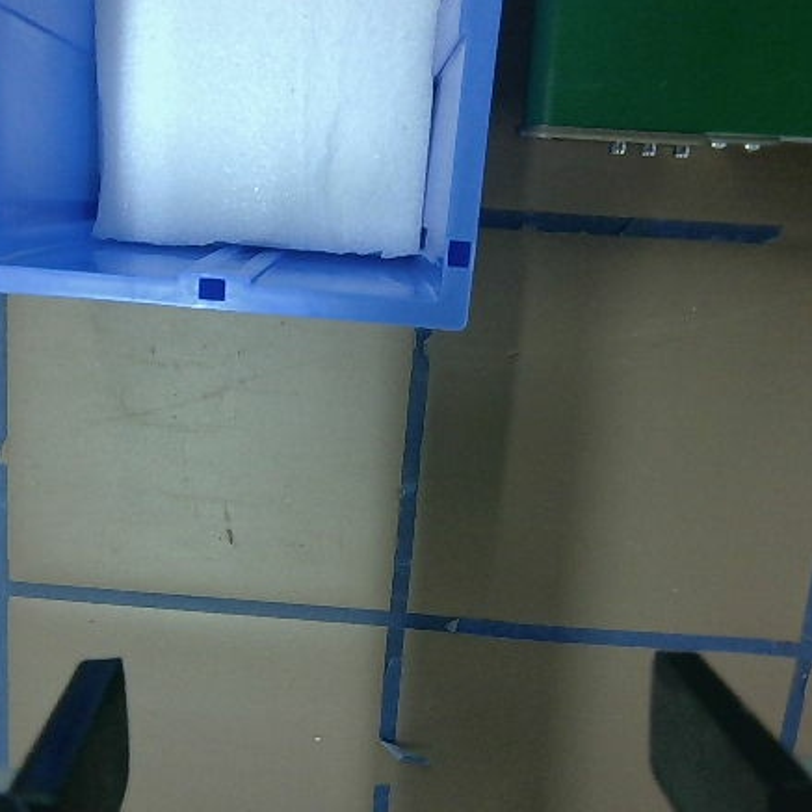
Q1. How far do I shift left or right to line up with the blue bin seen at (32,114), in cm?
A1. 13.5 cm left

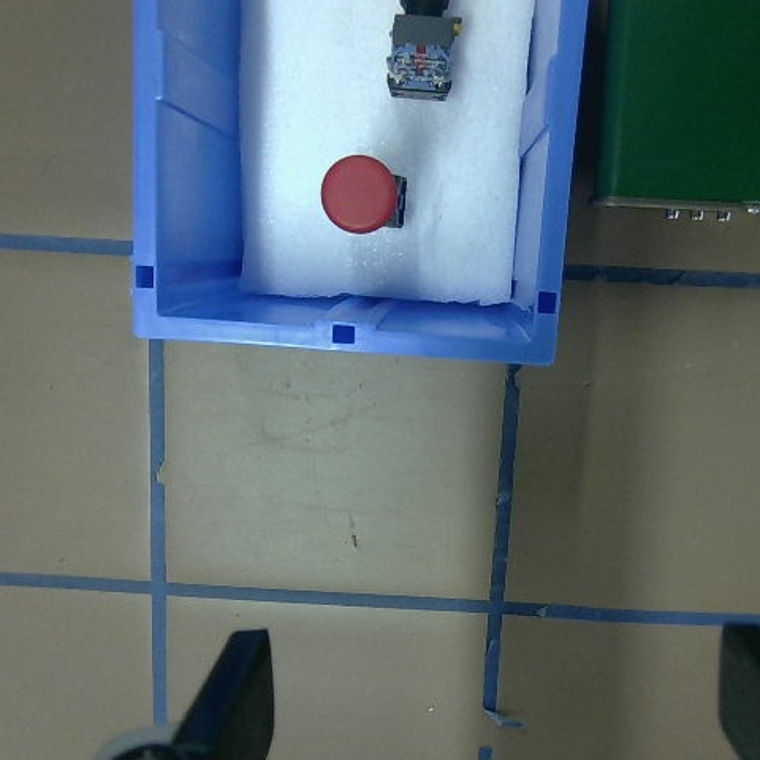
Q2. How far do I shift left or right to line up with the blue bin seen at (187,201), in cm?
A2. 13.9 cm left

